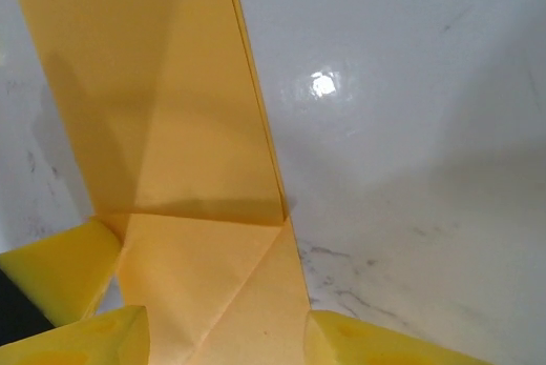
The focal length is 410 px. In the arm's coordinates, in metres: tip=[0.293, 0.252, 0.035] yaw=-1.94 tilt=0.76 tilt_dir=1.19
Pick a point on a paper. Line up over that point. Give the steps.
Paper: pixel (206, 261)
Going straight down, the gripper lands at: (289, 281)
Offset right in the image ~ -0.031 m
Offset up in the image ~ -0.009 m (measured parallel to the ground, though from here the point appears above the landing spot)
Image right, in the arm's axes = (cos(yaw), sin(yaw)) = (cos(-1.94), sin(-1.94)) = (-0.361, -0.933)
Image up, in the arm's axes = (-sin(yaw), cos(yaw)) = (0.933, -0.361)
Move = offset right * image right + offset up * image up = -0.031 * (-0.361, -0.933) + (-0.009) * (0.933, -0.361) = (0.003, 0.032) m
Goal = tip + move = (0.293, 0.252) + (0.003, 0.032) = (0.296, 0.284) m
Distance to move = sqrt(0.003**2 + 0.032**2) = 0.032 m
Lined up already (within 0.02 m)? 0.032 >= 0.02, so no
